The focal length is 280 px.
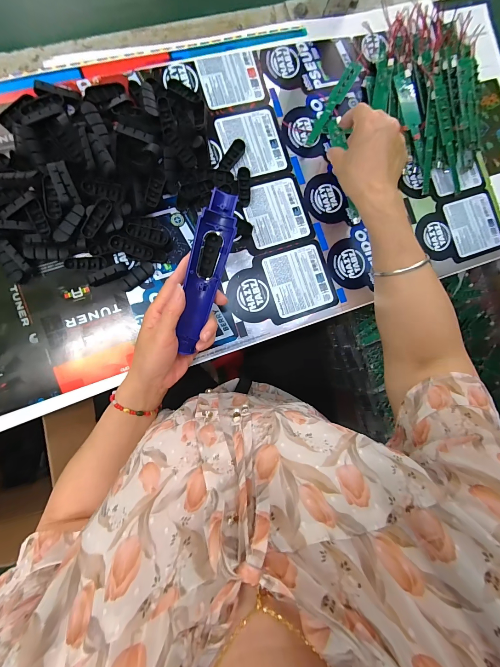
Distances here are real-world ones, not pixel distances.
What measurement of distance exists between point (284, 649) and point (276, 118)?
0.514m

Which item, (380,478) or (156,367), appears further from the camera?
(156,367)

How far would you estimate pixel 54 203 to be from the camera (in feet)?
1.035

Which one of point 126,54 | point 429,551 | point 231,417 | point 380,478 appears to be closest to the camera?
point 429,551

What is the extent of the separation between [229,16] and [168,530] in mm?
606

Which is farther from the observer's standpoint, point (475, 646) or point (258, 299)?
point (258, 299)

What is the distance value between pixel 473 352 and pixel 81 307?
0.845m

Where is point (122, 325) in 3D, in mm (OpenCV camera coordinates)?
(-156, -10, 343)

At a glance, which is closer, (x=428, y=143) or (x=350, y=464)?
(x=350, y=464)

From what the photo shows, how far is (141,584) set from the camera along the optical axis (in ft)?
0.567

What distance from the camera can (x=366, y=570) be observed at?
0.554 ft

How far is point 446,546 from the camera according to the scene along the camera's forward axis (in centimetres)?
16.9

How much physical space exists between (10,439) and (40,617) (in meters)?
0.927

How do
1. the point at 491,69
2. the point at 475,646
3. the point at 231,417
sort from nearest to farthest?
the point at 475,646, the point at 231,417, the point at 491,69

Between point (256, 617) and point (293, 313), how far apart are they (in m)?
0.291

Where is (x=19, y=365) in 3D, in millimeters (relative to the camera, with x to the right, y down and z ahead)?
(-272, 38, 330)

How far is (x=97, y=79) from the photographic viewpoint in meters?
0.346

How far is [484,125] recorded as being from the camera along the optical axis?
0.440m

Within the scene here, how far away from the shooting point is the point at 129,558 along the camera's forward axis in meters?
0.184

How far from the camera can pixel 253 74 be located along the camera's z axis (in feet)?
1.239

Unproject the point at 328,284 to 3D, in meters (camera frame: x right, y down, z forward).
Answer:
(0.107, -0.066, 0.381)

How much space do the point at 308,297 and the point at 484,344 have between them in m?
0.599

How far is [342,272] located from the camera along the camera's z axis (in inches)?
15.25
